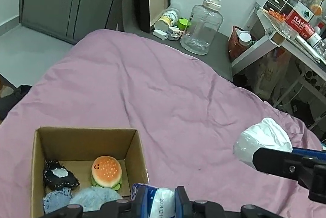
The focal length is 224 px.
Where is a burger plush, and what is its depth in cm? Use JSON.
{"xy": [106, 171], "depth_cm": 33.8}
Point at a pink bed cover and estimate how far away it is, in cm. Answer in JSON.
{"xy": [164, 105], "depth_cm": 51.5}
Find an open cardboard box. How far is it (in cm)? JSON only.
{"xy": [40, 160], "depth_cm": 28.8}
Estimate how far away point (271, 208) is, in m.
0.437
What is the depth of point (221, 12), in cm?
96.4
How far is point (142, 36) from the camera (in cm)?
75.7
